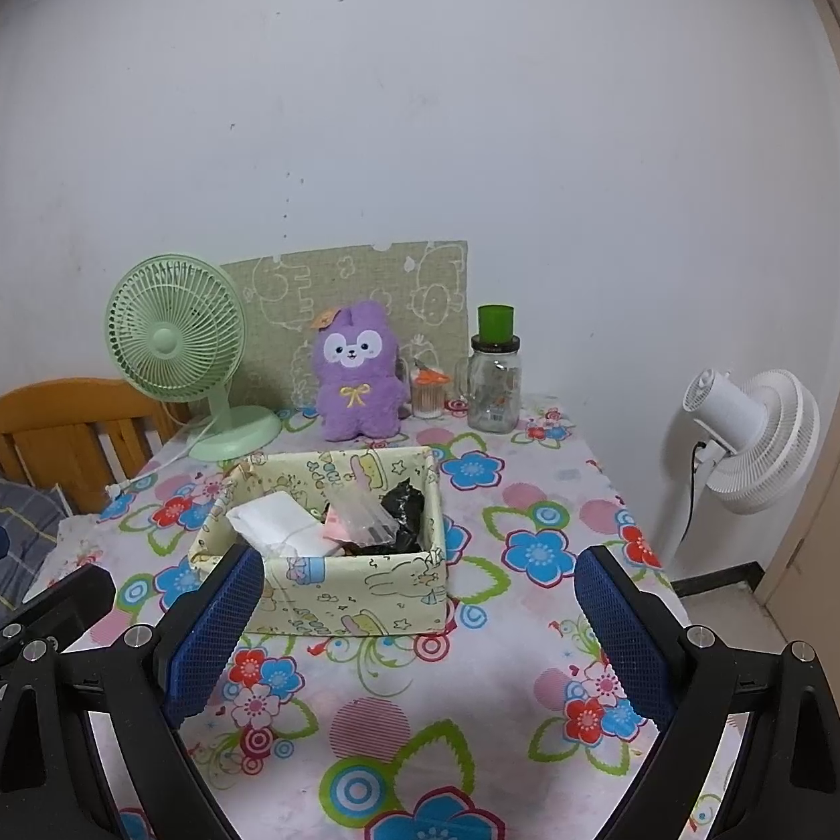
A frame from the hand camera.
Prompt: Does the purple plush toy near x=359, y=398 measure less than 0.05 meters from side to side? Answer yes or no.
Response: no

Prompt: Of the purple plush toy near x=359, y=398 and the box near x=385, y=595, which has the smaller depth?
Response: The box is closest.

